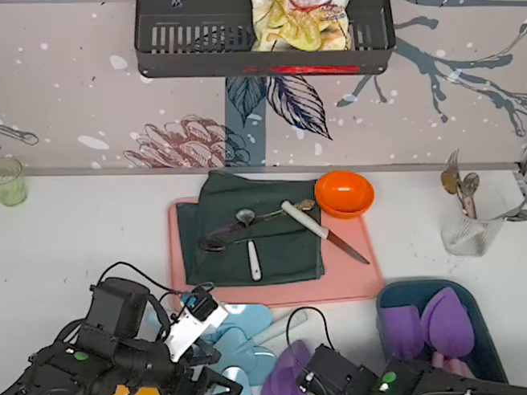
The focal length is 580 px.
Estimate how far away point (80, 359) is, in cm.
63.8
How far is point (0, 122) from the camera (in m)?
1.19
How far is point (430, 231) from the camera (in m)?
1.12
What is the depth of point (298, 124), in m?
1.22
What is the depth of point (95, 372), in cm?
62.1
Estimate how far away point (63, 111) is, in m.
1.17
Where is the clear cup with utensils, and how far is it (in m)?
(461, 230), 1.033 m
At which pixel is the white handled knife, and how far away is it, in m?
(290, 209), 1.139 m
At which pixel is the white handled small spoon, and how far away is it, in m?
(254, 261), 1.073 m
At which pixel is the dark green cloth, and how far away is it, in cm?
(238, 234), 112.1 cm
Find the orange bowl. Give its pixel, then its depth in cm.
(337, 193), 113.1 cm
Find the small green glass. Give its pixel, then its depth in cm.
(5, 175), 118.6 cm
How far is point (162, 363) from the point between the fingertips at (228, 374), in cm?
11.8
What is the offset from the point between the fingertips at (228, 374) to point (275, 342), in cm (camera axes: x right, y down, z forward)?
8.0, -0.9, 16.8
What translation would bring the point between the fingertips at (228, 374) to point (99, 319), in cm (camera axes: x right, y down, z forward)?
-15.1, -9.7, -12.7
